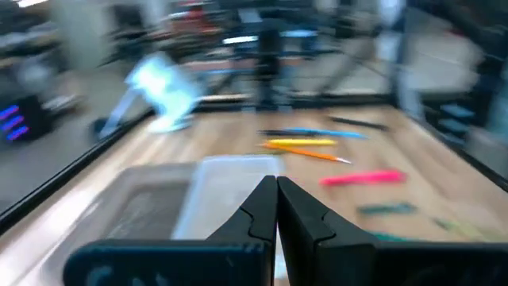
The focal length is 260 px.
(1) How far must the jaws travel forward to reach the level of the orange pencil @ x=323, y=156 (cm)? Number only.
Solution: 36.6
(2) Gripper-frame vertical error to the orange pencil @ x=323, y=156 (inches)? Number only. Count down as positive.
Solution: 5.3
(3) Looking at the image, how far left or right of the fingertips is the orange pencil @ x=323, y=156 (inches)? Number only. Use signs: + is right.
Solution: 4.7
